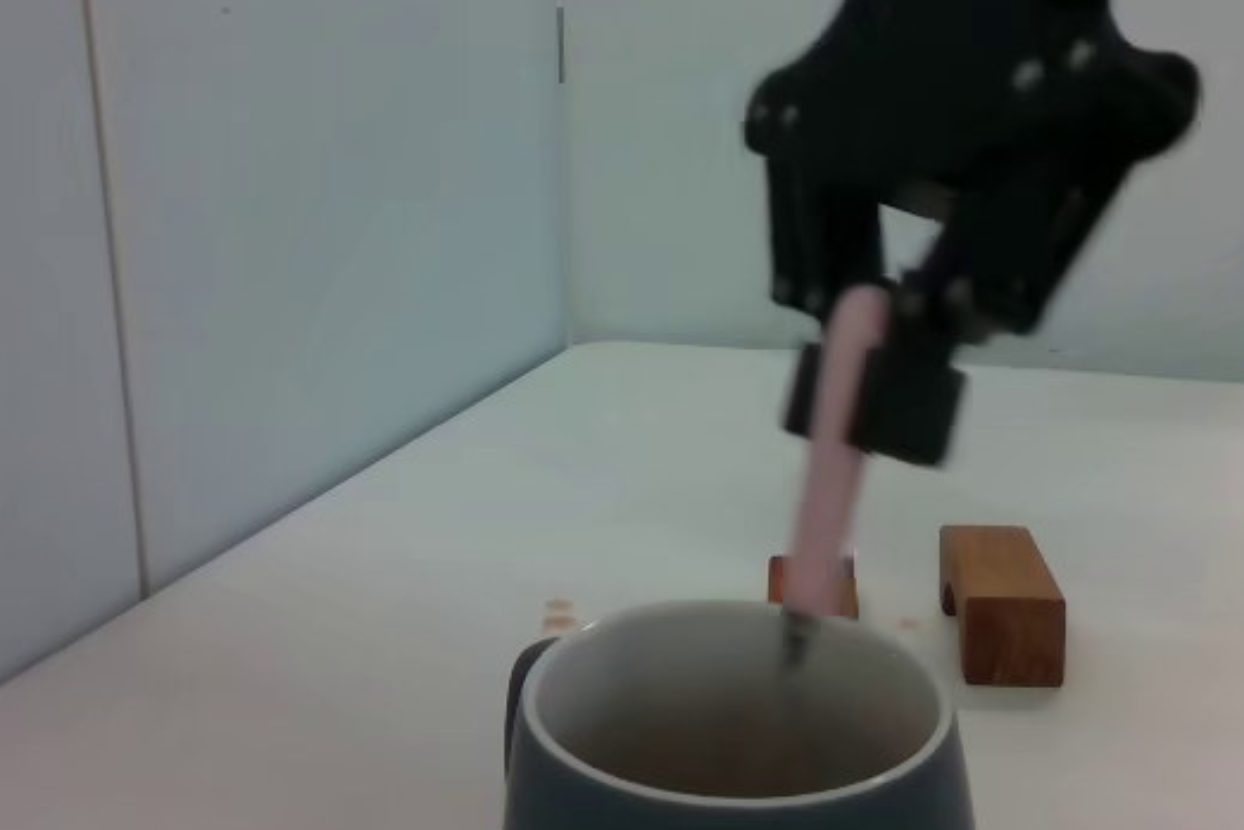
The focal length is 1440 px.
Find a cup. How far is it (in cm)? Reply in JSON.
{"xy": [674, 757], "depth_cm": 29.9}
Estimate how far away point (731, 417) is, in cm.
74.3
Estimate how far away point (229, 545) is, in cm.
60.2
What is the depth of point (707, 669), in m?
0.301
